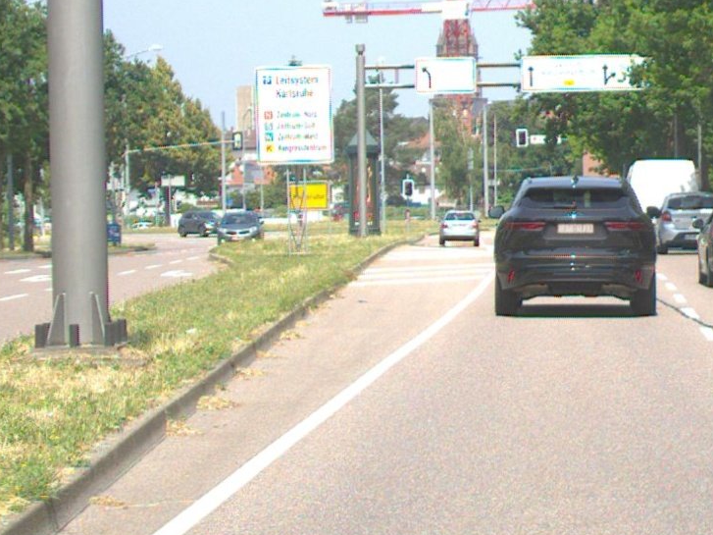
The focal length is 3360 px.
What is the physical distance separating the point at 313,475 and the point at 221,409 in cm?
443

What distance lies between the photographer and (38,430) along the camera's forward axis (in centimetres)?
1761

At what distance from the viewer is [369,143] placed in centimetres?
7031

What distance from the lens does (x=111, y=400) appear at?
67.3 feet

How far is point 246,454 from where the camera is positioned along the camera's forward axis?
62.3ft

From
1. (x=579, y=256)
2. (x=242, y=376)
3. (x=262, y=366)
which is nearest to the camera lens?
(x=242, y=376)

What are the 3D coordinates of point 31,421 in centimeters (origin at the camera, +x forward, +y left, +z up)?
(1844, 177, -83)

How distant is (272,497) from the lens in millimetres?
16401

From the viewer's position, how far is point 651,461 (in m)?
18.5

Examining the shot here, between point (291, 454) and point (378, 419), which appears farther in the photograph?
point (378, 419)

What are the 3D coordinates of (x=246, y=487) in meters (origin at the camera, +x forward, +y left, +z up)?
(16.94, 0.55, -1.10)

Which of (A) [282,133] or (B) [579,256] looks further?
(A) [282,133]

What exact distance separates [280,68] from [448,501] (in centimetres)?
5404

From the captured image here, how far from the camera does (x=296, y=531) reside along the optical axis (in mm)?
14886

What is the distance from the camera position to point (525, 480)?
57.5 feet

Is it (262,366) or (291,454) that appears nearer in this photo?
(291,454)

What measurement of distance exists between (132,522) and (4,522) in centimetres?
199

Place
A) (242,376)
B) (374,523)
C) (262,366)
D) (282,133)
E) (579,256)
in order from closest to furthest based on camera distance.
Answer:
1. (374,523)
2. (242,376)
3. (262,366)
4. (579,256)
5. (282,133)

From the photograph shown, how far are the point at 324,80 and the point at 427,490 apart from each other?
5408 cm

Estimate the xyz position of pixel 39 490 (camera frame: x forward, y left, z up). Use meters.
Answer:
(14.68, 1.37, -0.96)

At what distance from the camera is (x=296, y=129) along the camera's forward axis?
7068 cm

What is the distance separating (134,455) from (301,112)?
53.6m

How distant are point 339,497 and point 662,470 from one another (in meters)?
2.41
